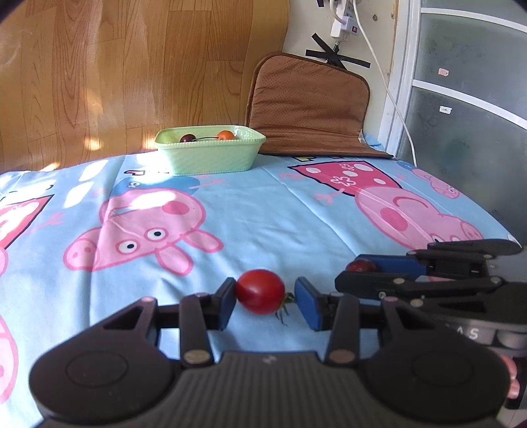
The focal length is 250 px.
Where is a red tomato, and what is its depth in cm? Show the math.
Pixel: (260, 290)
Edges: (237, 280), (281, 302)
Span in the image = √((281 - 237)² + (302 - 280)²) = 49 px
Physical span ≈ 2.9 cm
Depth = focal length · physical span / span in the image = 250 · 2.9 / 49 = 14.8 cm
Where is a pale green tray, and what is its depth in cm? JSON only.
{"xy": [204, 156], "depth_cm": 33.7}
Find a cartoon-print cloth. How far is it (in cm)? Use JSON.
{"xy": [96, 236], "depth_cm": 20.5}
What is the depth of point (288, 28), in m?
0.454
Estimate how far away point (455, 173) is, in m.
0.550
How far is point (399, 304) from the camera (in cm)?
8.6
